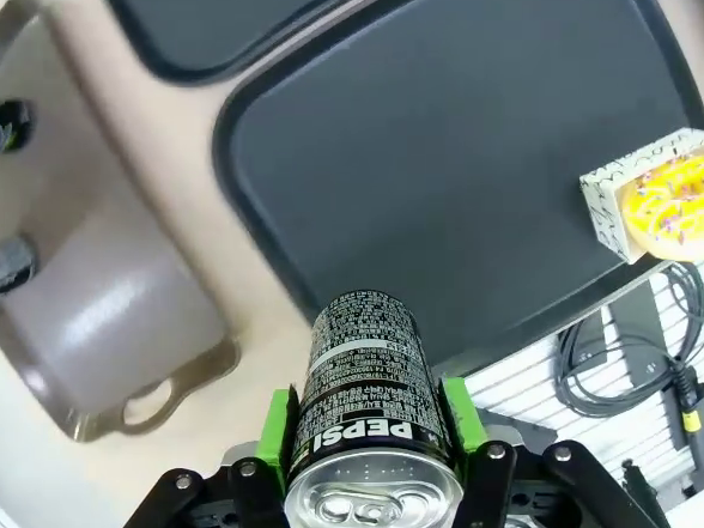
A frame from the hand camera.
Say which is more distant from the camera: the spot at pixel (x=73, y=167) or the can seen at (x=362, y=378).
The spot at pixel (x=73, y=167)
How far does the spot at pixel (x=435, y=507) lie from the point of view of this shot?
About 9.8 cm
what is distance of the spot at pixel (x=623, y=117) to the camera
About 25.6 cm
the spot at pixel (x=380, y=477) further than 4 cm from cam
Write 1 for yes and 0 for no.
1
Is the spot at pixel (x=332, y=271) farther from the camera than the spot at pixel (x=514, y=22)? Write 1 for yes and 0 for no.
1
Camera distance of the spot at pixel (x=140, y=0)?
About 26.1 cm
Estimate, in the real 3D scene, the distance from the can seen at (x=362, y=378) to the spot at pixel (x=380, y=477).
About 3.5 cm
